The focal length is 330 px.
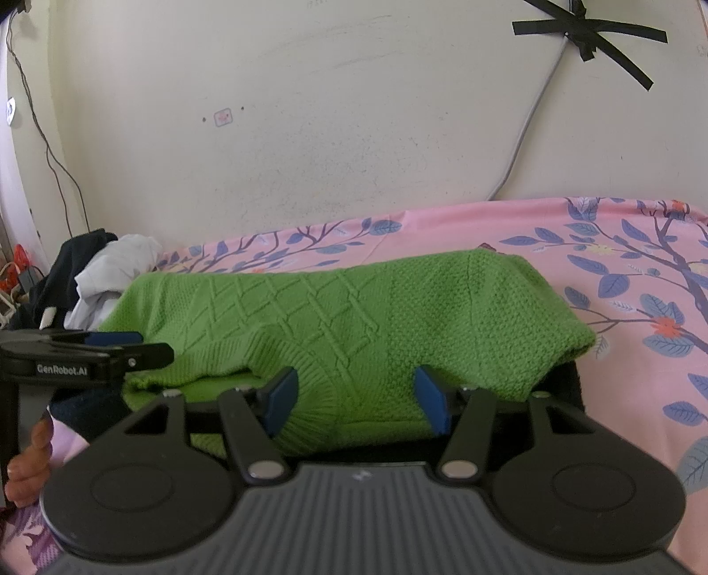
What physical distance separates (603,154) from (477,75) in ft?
0.648

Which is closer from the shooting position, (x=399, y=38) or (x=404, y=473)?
(x=404, y=473)

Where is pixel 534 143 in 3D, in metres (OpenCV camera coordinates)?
(0.221, -0.202, 0.354)

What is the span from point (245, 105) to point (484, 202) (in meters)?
0.375

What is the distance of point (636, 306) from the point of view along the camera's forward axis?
194mm

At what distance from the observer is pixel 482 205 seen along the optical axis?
0.419 metres

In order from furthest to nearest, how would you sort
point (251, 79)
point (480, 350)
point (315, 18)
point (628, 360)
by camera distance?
point (251, 79) > point (315, 18) > point (628, 360) > point (480, 350)

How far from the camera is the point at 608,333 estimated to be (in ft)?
0.600

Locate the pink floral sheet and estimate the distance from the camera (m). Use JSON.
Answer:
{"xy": [620, 247], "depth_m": 0.294}

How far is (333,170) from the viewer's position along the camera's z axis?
1.493 ft

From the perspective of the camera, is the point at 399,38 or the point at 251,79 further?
the point at 251,79

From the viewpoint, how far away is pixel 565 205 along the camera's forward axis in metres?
0.379

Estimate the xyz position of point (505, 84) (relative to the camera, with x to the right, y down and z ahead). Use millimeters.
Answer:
(175, -264, 319)

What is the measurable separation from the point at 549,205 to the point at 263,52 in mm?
449

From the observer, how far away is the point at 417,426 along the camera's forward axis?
13.3 centimetres

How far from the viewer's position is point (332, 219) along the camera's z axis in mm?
506

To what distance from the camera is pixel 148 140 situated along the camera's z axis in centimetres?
48.7

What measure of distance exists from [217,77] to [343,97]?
210 millimetres
